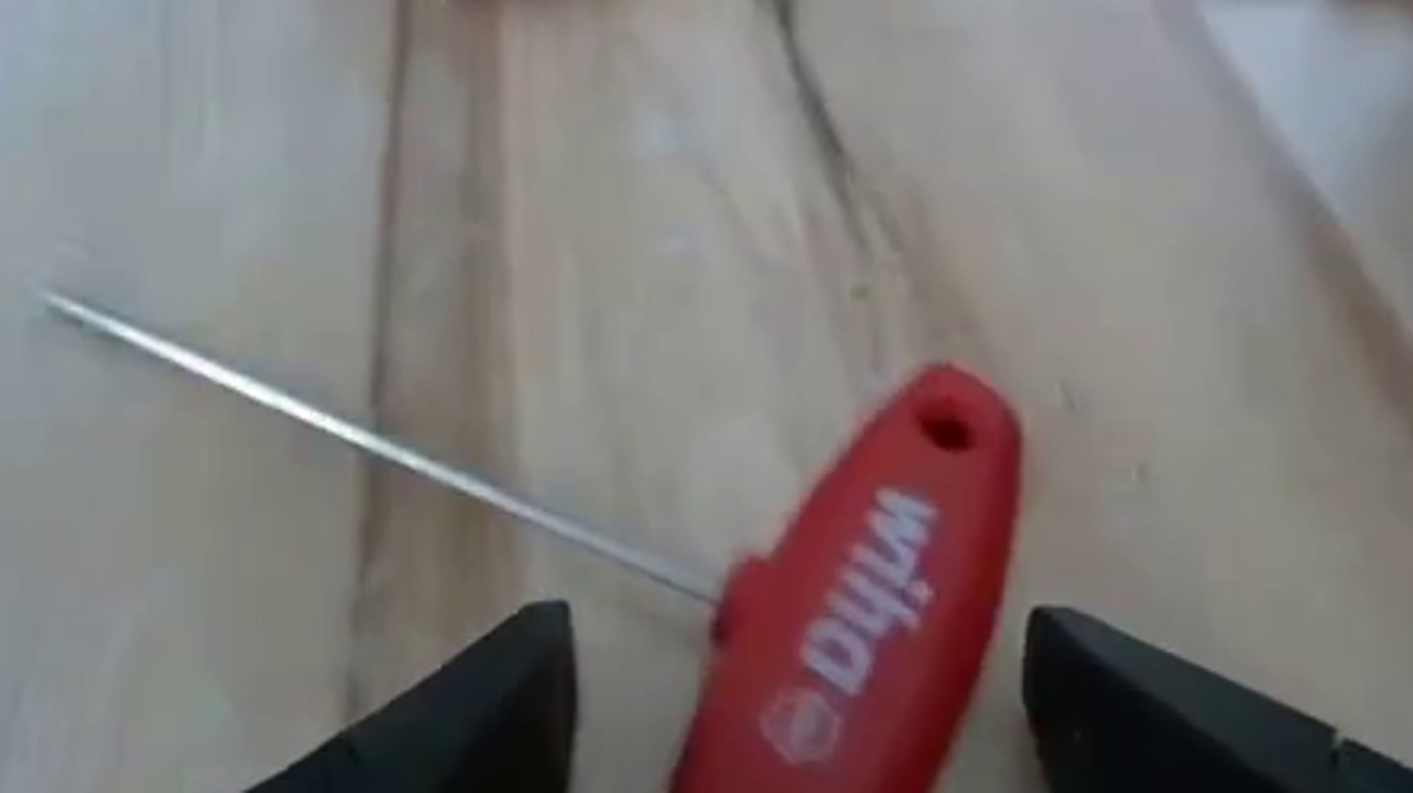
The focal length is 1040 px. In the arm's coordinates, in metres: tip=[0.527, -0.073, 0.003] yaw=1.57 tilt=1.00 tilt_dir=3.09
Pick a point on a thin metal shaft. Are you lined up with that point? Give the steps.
Thin metal shaft: pixel (91, 314)
Going straight down, the gripper lands at: (799, 659)
Error right in the image ≈ -0.089 m
Error up in the image ≈ 0.045 m
Image right, in the arm's axes = (cos(yaw), sin(yaw)) = (cos(1.57), sin(1.57)) = (0.001, 1.000)
Image up, in the arm's axes = (-sin(yaw), cos(yaw)) = (-1.000, 0.001)
Move = error right × image right + error up × image up = -0.089 × (0.001, 1.000) + 0.045 × (-1.000, 0.001) = (-0.045, -0.089) m
Target = tip + move = (0.527, -0.073) + (-0.045, -0.089) = (0.482, -0.162) m
Distance to move = √((-0.045)² + (-0.089)²) = 0.100 m
Lined up (within 0.02 m)? 0.100 ≥ 0.02, so no
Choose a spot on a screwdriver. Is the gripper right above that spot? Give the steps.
Screwdriver: pixel (858, 612)
Going straight down, the gripper lands at: (799, 659)
Error right in the image ≈ 0.004 m
Error up in the image ≈ 0.000 m
Image right, in the arm's axes = (cos(yaw), sin(yaw)) = (cos(1.57), sin(1.57)) = (0.001, 1.000)
Image up, in the arm's axes = (-sin(yaw), cos(yaw)) = (-1.000, 0.001)
Move = error right × image right + error up × image up = 0.004 × (0.001, 1.000) + 0.000 × (-1.000, 0.001) = (0.000, 0.004) m
Target = tip + move = (0.527, -0.073) + (0.000, 0.004) = (0.527, -0.069) m
Distance to move = √(0.000² + 0.004²) = 0.004 m
Lined up (within 0.02 m)? 0.004 < 0.02, so yes
